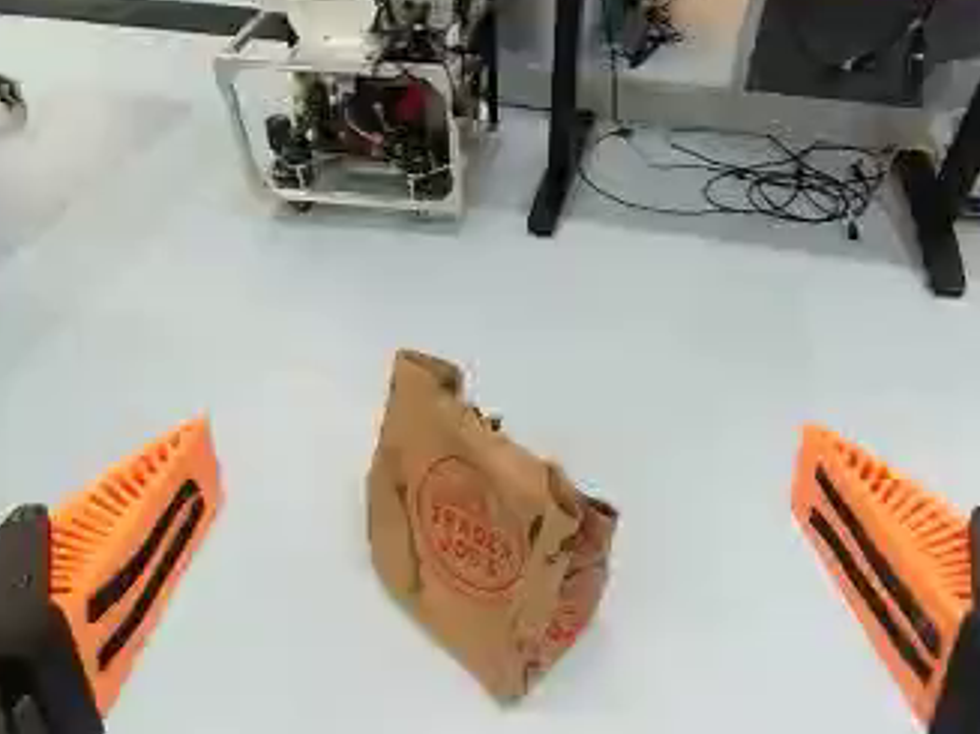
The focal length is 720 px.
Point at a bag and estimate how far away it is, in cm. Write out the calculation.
Pixel: (487, 528)
Endpoints: (375, 443), (582, 629)
Size in pixels = sqrt((582 - 375)**2 + (629 - 443)**2) = 278 px
Real size ~ 34.4 cm
Distance = focal length * real size / size in pixels = 720 * 34.4 / 278 = 89.1 cm
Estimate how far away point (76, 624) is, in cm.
11.8
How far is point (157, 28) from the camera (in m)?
2.491
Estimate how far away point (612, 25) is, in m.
1.631
